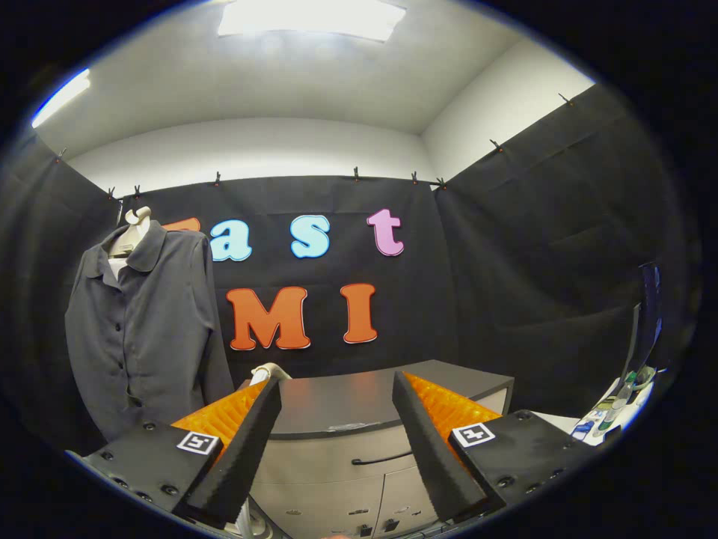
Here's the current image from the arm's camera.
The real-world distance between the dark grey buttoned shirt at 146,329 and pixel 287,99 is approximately 100.9 in.
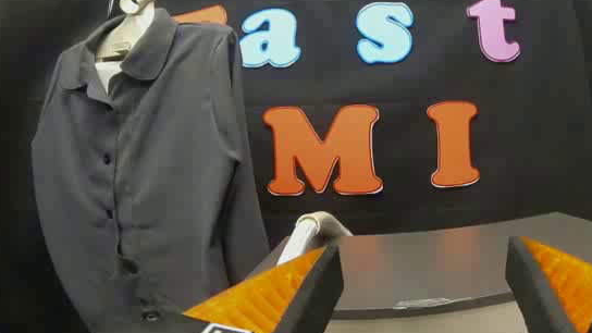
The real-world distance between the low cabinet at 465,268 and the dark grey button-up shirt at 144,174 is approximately 19.6 in.
